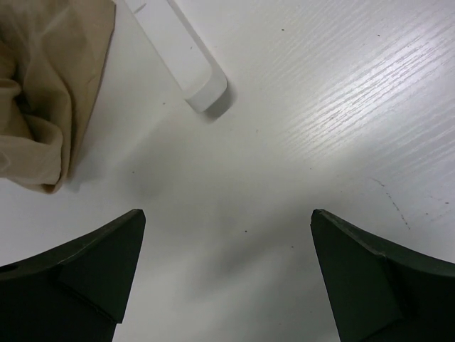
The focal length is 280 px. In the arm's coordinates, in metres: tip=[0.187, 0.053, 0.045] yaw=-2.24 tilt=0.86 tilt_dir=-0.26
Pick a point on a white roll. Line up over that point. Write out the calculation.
White roll: pixel (193, 64)
Where the gripper would land: (263, 197)
Error right in the image ≈ -0.045 m
Error up in the image ≈ 0.093 m
Image right, in the arm's axes = (cos(yaw), sin(yaw)) = (cos(-2.24), sin(-2.24)) = (-0.620, -0.784)
Image up, in the arm's axes = (-sin(yaw), cos(yaw)) = (0.784, -0.620)
Move = error right × image right + error up × image up = -0.045 × (-0.620, -0.784) + 0.093 × (0.784, -0.620) = (0.101, -0.022) m
Target = tip + move = (0.187, 0.053) + (0.101, -0.022) = (0.288, 0.031) m
Length of the move = √(0.101² + (-0.022)²) = 0.103 m
Lined up before the move (within 0.02 m)? 0.103 ≥ 0.02, so no
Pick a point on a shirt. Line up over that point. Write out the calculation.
Shirt: pixel (50, 85)
Where the gripper would land: (263, 197)
Error right in the image ≈ -0.212 m
Error up in the image ≈ 0.097 m
Image right, in the arm's axes = (cos(yaw), sin(yaw)) = (cos(-2.24), sin(-2.24)) = (-0.620, -0.784)
Image up, in the arm's axes = (-sin(yaw), cos(yaw)) = (0.784, -0.620)
Move = error right × image right + error up × image up = -0.212 × (-0.620, -0.784) + 0.097 × (0.784, -0.620) = (0.207, 0.106) m
Target = tip + move = (0.187, 0.053) + (0.207, 0.106) = (0.394, 0.159) m
Length of the move = √(0.207² + 0.106²) = 0.233 m
Lined up before the move (within 0.02 m)? 0.233 ≥ 0.02, so no
